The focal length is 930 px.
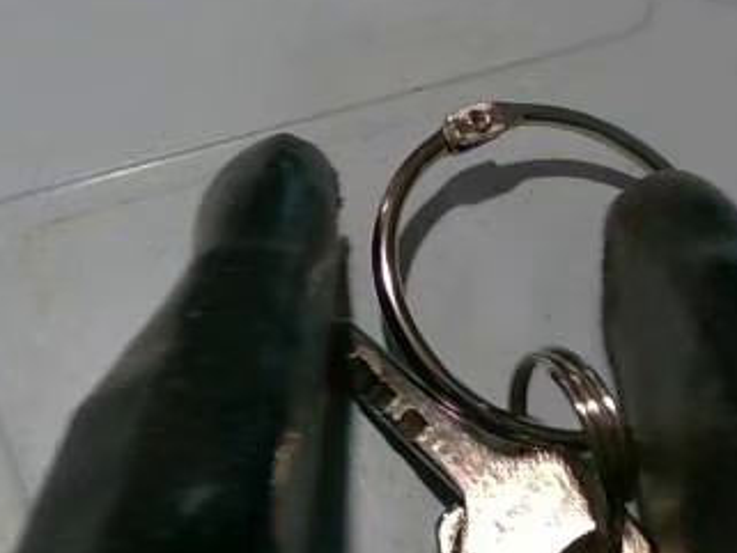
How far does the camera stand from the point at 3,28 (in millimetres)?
125

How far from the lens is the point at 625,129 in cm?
12.1

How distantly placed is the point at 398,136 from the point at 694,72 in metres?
0.045

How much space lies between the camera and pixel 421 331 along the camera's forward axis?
10.2 centimetres

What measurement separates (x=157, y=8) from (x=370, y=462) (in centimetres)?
7.0

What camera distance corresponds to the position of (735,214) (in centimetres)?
9.2

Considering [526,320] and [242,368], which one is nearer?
[242,368]

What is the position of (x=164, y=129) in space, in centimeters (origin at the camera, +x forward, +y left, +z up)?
(11.8, 2.6, 1.9)

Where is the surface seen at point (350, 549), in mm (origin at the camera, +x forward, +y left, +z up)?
(93, 2, -26)

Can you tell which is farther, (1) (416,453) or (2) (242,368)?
(1) (416,453)

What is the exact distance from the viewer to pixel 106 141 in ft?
0.382

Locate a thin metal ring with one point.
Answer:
(510, 258)

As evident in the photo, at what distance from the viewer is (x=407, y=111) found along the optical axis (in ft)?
0.396

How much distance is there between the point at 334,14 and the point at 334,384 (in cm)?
5.5

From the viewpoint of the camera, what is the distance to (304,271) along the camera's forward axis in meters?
0.087

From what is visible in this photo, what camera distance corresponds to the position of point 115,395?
78 mm

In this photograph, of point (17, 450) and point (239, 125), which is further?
point (239, 125)
